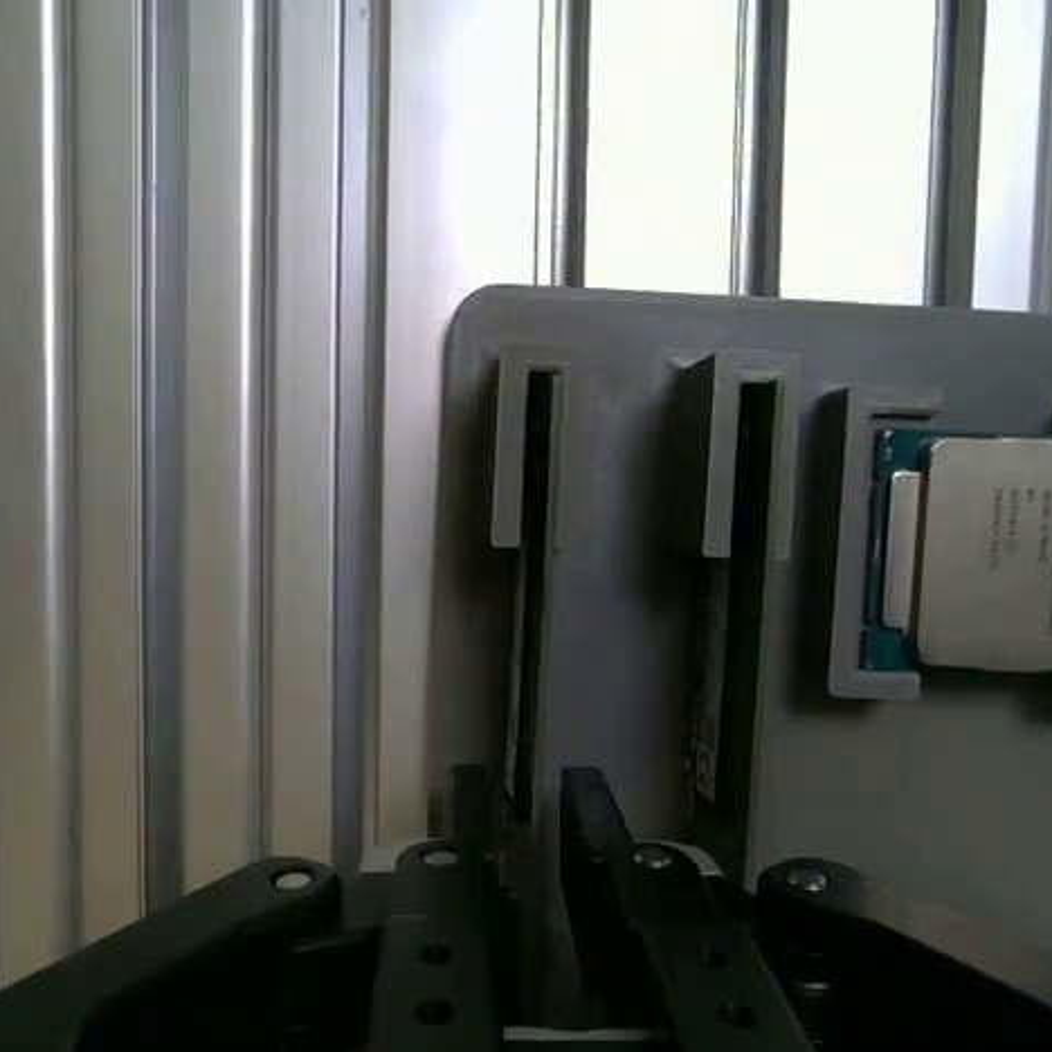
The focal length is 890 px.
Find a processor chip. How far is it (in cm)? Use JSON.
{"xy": [1026, 515], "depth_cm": 15.8}
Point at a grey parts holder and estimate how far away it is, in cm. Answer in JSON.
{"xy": [626, 605], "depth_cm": 17.4}
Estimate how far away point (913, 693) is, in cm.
16.3
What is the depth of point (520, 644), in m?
0.168
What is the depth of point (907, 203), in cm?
17.8
